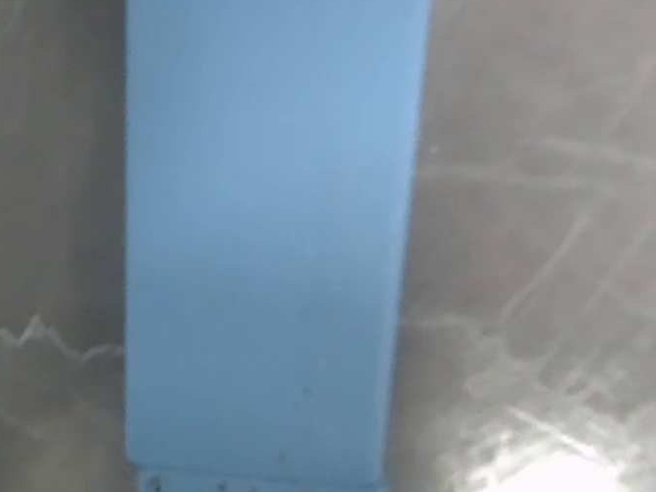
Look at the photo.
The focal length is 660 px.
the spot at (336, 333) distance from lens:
7 cm
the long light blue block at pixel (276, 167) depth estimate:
7 cm
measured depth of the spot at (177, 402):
7 cm
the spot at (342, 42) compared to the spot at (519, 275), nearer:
the spot at (342, 42)
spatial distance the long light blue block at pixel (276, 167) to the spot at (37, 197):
3 cm
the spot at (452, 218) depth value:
9 cm
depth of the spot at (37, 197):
8 cm
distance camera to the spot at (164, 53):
6 cm
